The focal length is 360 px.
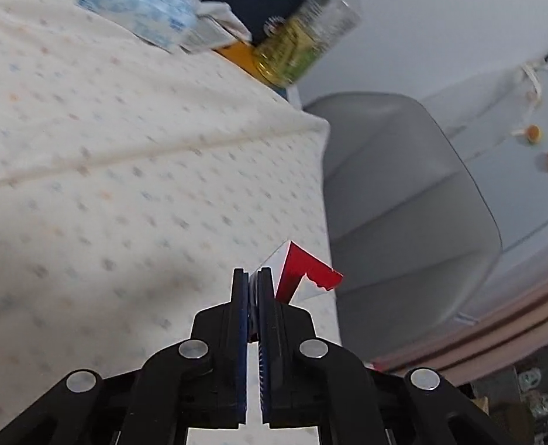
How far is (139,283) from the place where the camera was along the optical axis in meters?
0.223

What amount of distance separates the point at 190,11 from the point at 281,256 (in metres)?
0.329

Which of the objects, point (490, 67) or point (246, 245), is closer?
point (246, 245)

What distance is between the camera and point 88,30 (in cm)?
28.5

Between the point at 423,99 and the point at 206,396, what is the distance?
121.1 centimetres

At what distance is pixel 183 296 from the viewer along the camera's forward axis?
244mm

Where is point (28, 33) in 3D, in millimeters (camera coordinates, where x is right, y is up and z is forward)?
(-212, 161, 226)

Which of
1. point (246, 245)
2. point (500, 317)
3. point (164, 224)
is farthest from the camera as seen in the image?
point (500, 317)

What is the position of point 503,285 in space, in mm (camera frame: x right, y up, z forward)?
(734, -215, 973)

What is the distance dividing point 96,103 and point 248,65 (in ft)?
1.066

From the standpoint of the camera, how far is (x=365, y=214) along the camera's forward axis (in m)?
0.670

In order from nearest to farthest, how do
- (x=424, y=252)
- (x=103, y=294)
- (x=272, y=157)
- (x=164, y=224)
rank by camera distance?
(x=103, y=294) < (x=164, y=224) < (x=272, y=157) < (x=424, y=252)

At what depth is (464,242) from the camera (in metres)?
0.565

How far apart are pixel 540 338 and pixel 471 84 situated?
3.159 ft

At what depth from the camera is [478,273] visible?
0.532 m

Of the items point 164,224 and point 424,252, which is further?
point 424,252

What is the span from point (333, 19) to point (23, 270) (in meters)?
0.510

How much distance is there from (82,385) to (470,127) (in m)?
1.317

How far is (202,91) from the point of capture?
0.357 metres

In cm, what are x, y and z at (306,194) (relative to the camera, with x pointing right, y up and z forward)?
(4.0, 3.4, 44.0)

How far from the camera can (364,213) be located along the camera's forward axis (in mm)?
671

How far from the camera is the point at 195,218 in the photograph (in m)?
0.289

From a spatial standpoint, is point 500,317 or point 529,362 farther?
point 529,362
